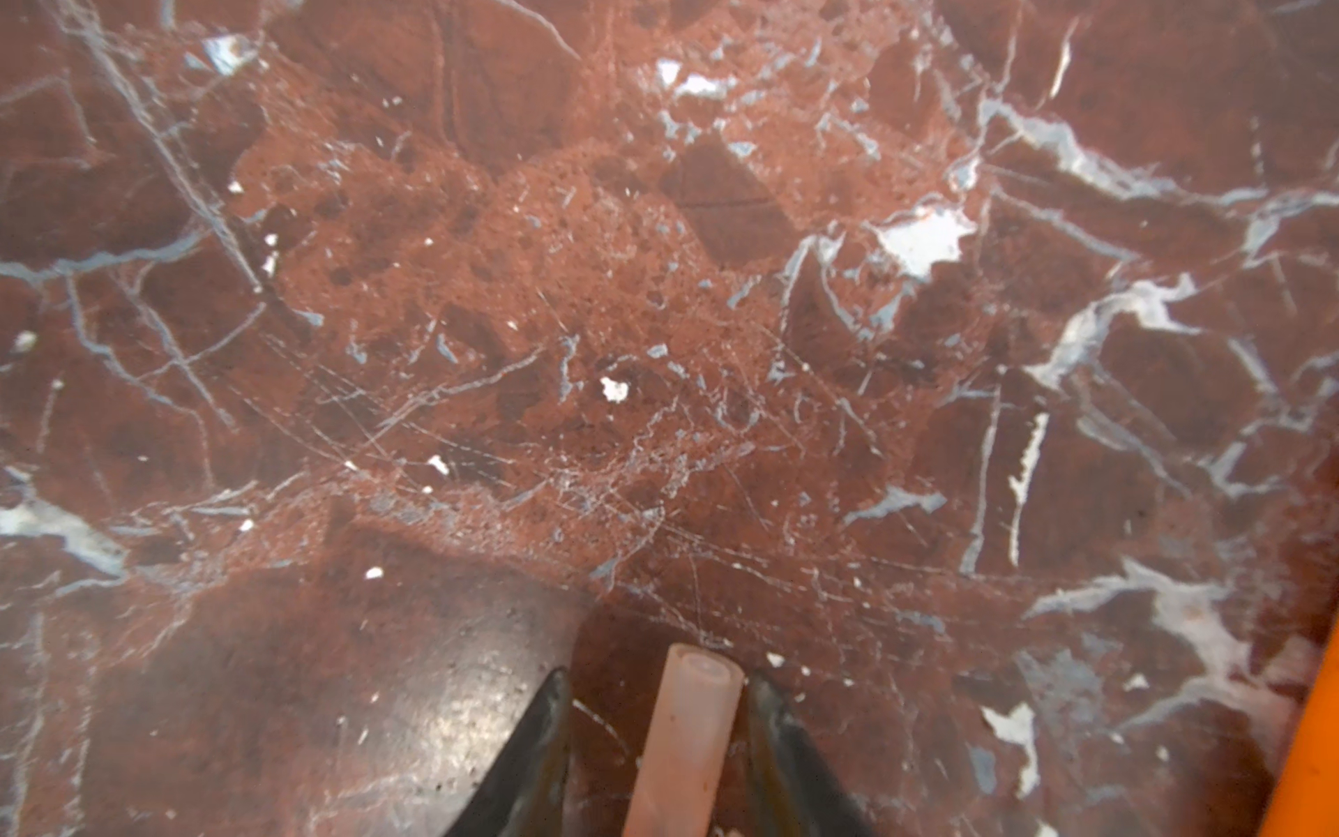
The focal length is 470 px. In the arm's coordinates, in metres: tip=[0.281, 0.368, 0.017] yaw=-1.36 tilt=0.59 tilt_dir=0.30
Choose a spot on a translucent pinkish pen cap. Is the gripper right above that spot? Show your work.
Translucent pinkish pen cap: pixel (687, 739)
Spot straight below the gripper: (648, 678)
Gap right in the image ≈ 0.008 m
Gap up in the image ≈ -0.008 m
Image right, in the arm's axes = (cos(yaw), sin(yaw)) = (cos(-1.36), sin(-1.36)) = (0.209, -0.978)
Image up, in the arm's axes = (-sin(yaw), cos(yaw)) = (0.978, 0.209)
Move = gap right × image right + gap up × image up = 0.008 × (0.209, -0.978) + (-0.008) × (0.978, 0.209) = (-0.006, -0.009) m
Target = tip + move = (0.281, 0.368) + (-0.006, -0.009) = (0.275, 0.359) m
Distance to move = √((-0.006)² + (-0.009)²) = 0.011 m
Lined up (within 0.02 m)? 0.011 < 0.02, so yes
